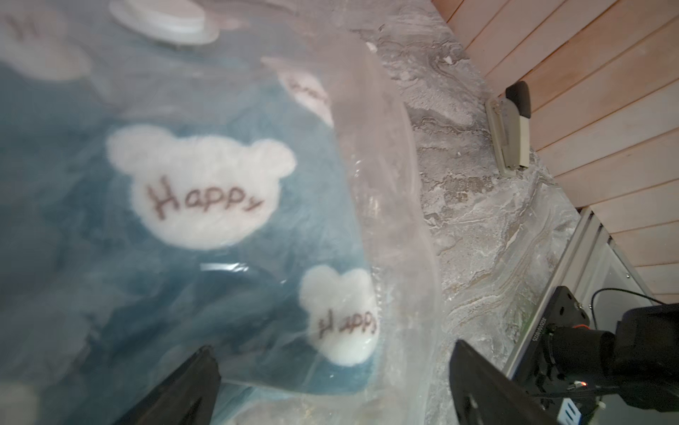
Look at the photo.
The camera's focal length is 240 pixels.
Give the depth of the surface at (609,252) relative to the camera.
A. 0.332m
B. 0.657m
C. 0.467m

C

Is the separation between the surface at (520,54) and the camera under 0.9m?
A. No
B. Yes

B

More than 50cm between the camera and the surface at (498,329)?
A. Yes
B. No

B

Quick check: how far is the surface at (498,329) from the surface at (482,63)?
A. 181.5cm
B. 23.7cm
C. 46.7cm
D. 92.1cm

C

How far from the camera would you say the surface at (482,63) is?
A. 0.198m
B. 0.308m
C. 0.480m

C

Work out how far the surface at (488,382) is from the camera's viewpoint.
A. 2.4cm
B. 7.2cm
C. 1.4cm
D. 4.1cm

B

